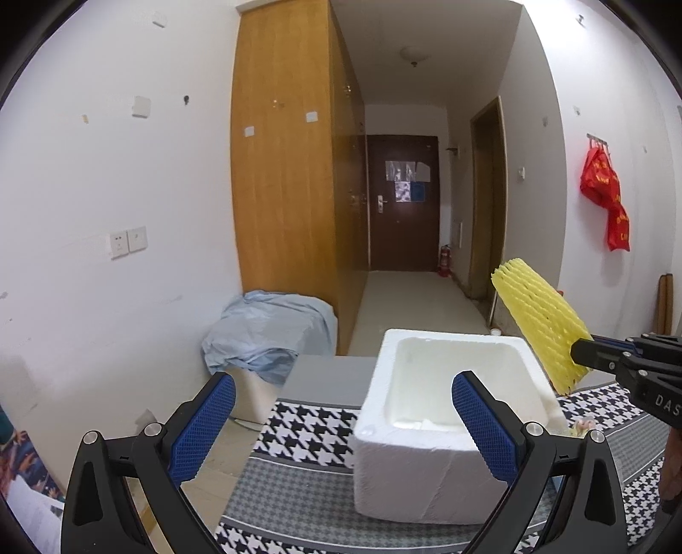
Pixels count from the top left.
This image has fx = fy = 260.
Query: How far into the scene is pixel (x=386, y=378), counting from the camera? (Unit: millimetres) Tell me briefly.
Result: Seen from the camera, pixel (x=386, y=378) lies at a depth of 230 millimetres.
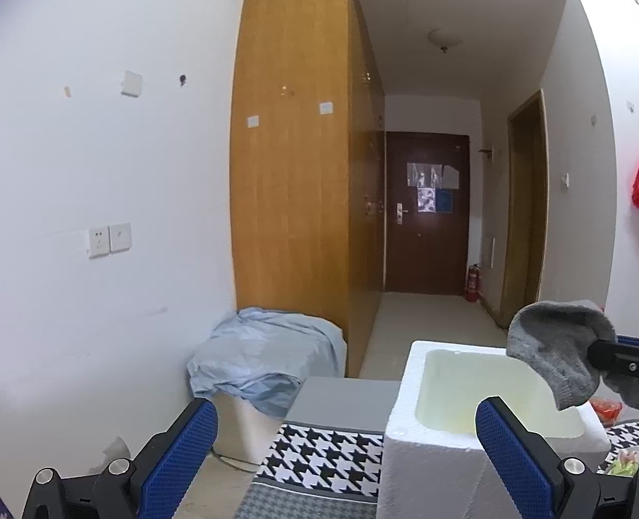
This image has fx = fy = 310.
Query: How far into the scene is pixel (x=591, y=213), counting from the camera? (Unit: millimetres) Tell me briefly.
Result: Seen from the camera, pixel (x=591, y=213) lies at a depth of 1153 millimetres.
